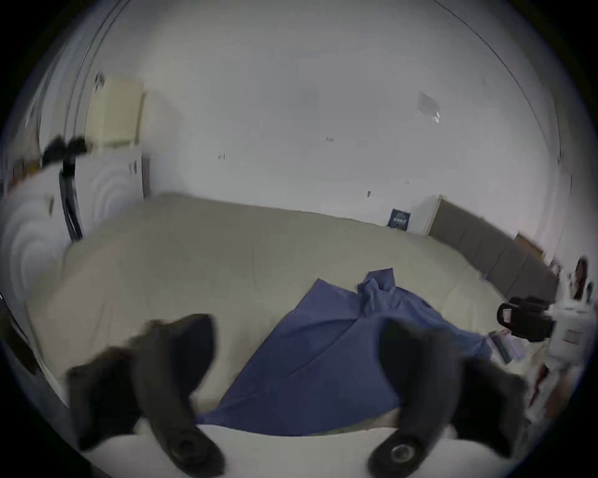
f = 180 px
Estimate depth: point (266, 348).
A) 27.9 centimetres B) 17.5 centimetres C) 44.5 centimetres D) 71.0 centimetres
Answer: A) 27.9 centimetres
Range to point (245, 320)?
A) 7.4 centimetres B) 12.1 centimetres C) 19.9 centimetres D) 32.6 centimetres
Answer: D) 32.6 centimetres
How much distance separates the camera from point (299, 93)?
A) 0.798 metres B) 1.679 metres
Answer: A) 0.798 metres
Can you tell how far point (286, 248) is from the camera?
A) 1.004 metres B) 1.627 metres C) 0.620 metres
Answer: C) 0.620 metres
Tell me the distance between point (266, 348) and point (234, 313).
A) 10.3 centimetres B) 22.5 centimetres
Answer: A) 10.3 centimetres
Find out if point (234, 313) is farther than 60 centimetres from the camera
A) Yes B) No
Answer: B) No
